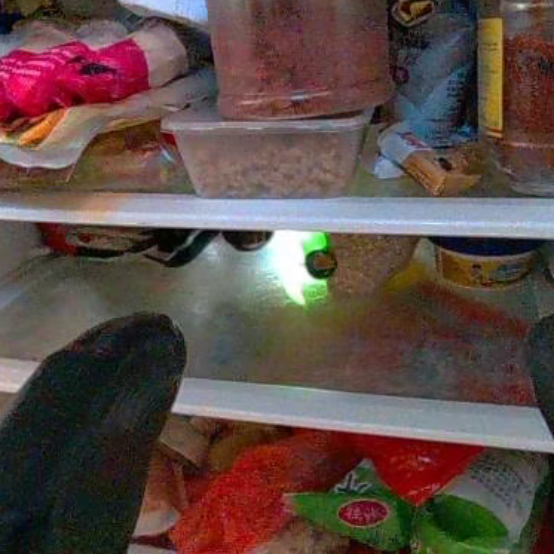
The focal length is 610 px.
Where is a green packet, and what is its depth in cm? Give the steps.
Pixel: (357, 508)
Edge pixels: (340, 534), (370, 461)
Size in pixels = sqrt((370 - 340)**2 + (534 - 461)**2) = 79 px
True size ~ 6.2 cm
Distance from the camera = focal length * true size / size in pixels = 610 * 6.2 / 79 = 47.9 cm
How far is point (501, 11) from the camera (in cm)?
28.7
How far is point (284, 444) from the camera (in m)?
0.52
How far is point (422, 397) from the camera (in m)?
0.42
